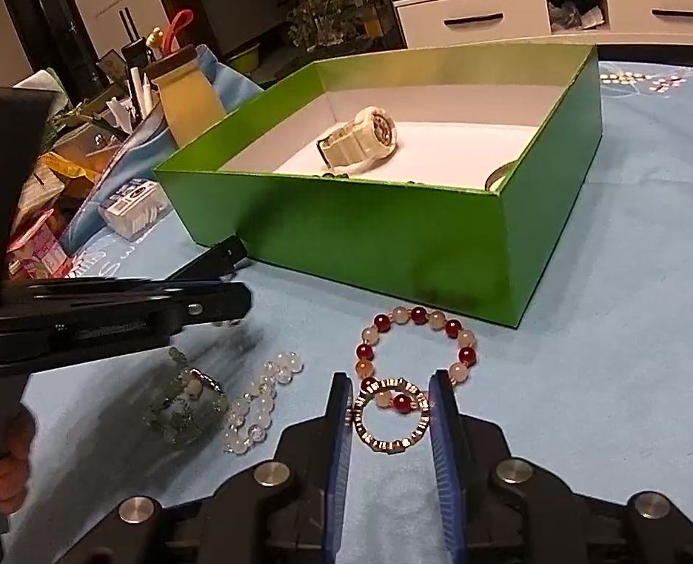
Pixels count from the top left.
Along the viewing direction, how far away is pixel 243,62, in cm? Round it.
300 cm
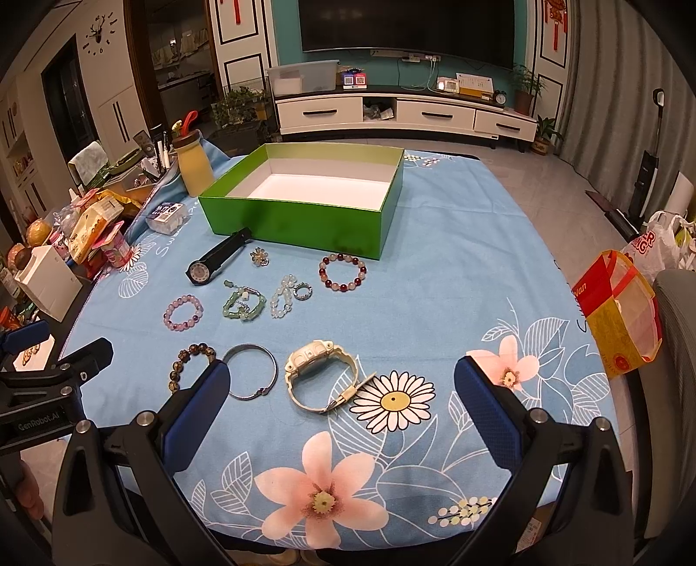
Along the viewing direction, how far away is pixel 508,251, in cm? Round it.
34 cm
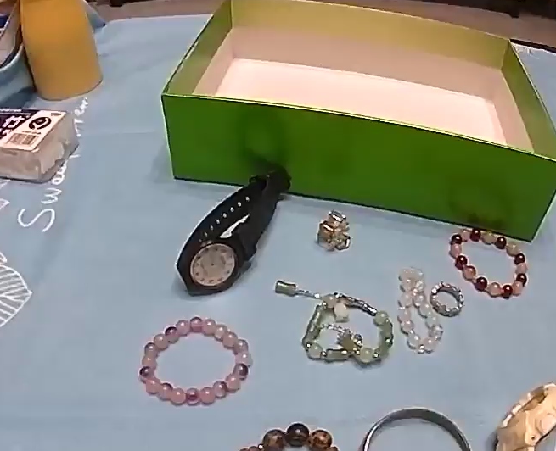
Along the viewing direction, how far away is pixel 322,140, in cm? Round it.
34 cm
